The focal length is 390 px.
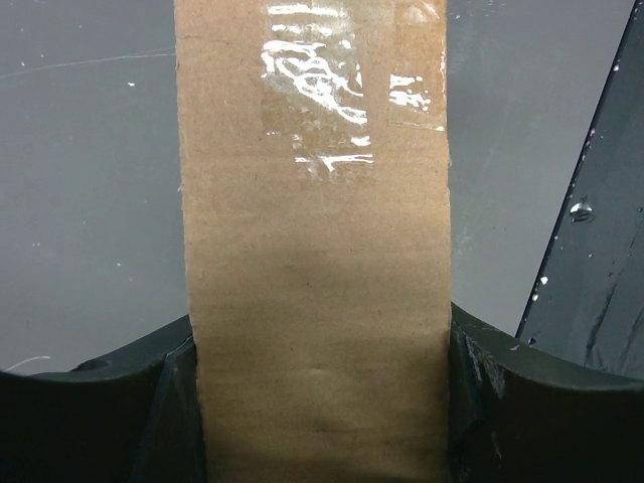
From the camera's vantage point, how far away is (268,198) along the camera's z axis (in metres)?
0.087

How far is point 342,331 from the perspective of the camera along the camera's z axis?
9.1 cm

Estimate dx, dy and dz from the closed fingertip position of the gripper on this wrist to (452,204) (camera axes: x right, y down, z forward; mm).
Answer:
(113, -53, 207)

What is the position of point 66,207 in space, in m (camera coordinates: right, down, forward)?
(-0.251, -0.033, 0.375)

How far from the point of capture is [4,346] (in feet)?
1.302

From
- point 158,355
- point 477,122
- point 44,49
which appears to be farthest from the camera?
point 44,49

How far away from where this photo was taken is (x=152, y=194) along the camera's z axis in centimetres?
36.7

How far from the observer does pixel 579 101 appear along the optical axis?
12.92 inches

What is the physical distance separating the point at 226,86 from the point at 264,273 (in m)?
0.042

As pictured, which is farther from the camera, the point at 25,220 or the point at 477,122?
the point at 25,220

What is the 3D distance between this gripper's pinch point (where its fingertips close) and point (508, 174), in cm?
25.9

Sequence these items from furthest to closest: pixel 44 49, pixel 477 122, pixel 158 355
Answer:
pixel 44 49
pixel 477 122
pixel 158 355

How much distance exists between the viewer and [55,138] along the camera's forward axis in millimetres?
368

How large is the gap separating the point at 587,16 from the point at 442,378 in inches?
14.39

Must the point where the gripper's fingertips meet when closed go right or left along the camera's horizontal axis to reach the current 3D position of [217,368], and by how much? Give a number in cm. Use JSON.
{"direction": "left", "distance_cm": 2.6}

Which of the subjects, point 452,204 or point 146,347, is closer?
point 146,347

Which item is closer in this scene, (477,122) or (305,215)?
(305,215)

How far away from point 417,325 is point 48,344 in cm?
43.4

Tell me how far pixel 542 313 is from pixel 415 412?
1.008ft

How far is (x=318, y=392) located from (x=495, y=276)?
0.986ft

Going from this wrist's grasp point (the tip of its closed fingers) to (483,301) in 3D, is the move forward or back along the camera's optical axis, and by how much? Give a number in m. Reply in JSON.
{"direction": "forward", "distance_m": 0.204}

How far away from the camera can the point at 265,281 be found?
8.9 centimetres

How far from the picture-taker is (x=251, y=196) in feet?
0.285

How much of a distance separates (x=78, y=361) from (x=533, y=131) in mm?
482

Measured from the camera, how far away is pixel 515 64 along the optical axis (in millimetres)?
329

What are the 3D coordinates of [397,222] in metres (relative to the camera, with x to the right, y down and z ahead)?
(0.016, -0.004, 0.090)

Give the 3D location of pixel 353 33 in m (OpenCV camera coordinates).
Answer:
(0.006, -0.046, 0.086)
